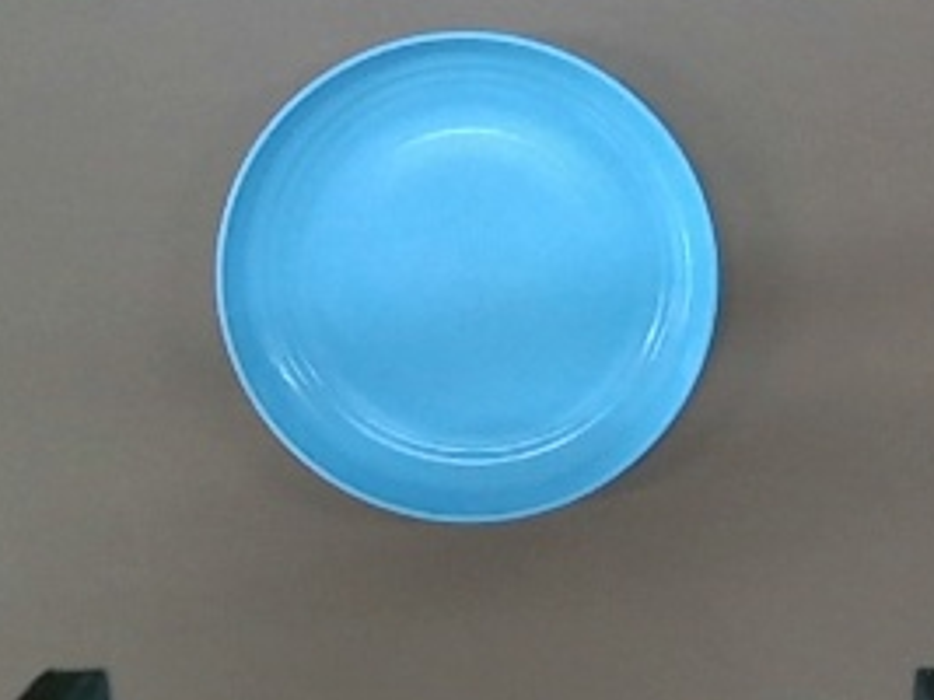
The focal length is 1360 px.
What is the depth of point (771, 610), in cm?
58.3
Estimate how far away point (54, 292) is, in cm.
55.6
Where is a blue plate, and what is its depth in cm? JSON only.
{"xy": [470, 232], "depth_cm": 55.2}
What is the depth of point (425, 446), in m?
0.558
